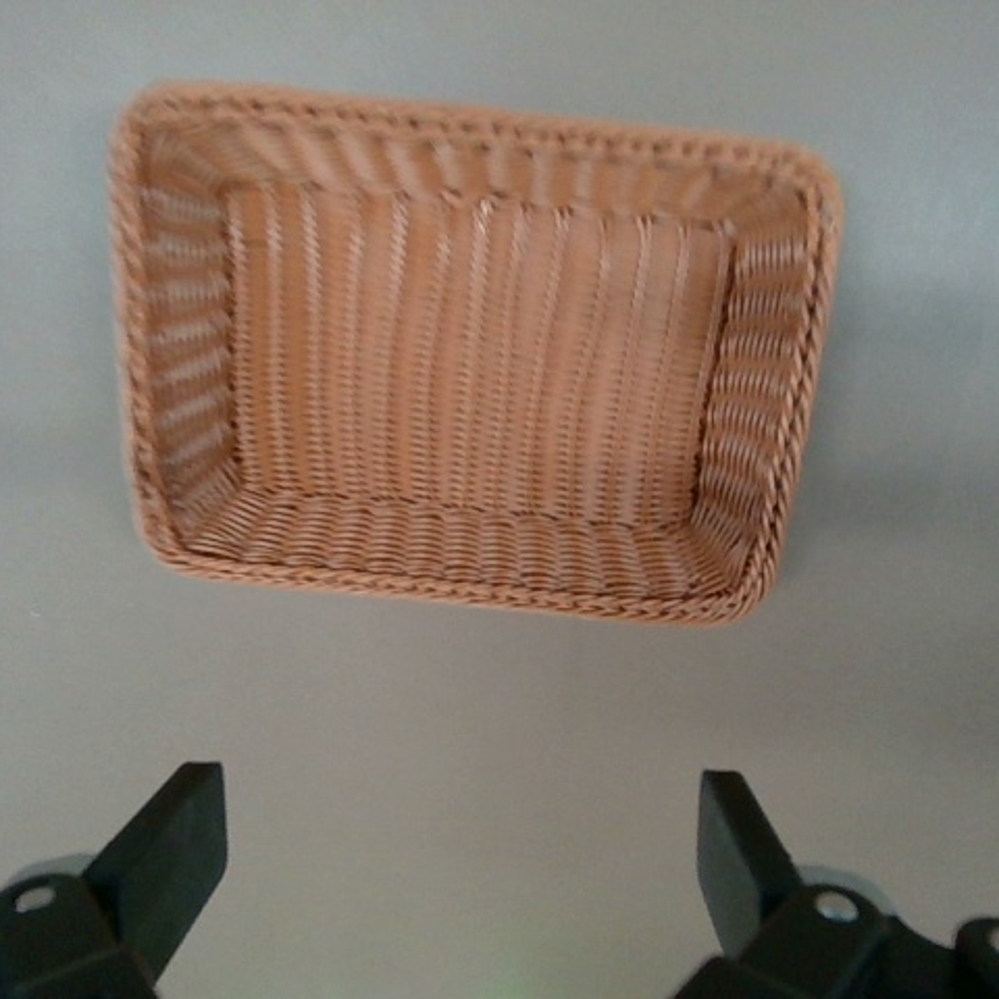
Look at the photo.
The true width of the brown basket is 24.4 cm.
The camera is separated from the brown basket by 45.6 cm.
Along its longest axis, the brown basket measures 34.5 cm.
